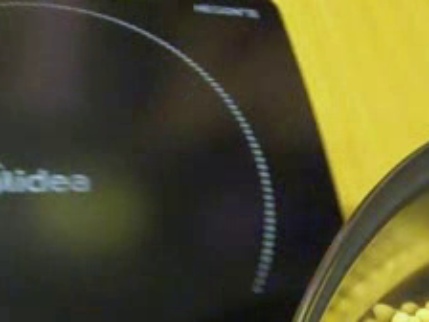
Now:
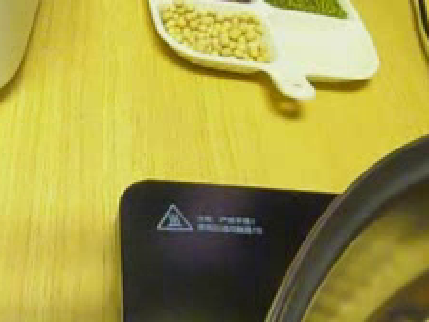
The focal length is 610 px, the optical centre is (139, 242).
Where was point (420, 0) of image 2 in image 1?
out of view
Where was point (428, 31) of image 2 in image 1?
out of view
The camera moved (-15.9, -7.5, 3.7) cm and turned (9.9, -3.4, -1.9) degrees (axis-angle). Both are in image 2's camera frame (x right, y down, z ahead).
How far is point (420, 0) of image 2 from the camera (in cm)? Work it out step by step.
Match in image 1: out of view, so can't triangulate
Depth ≈ 45.4 cm
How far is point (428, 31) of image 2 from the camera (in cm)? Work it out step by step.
Match in image 1: out of view, so can't triangulate
Depth ≈ 42.5 cm
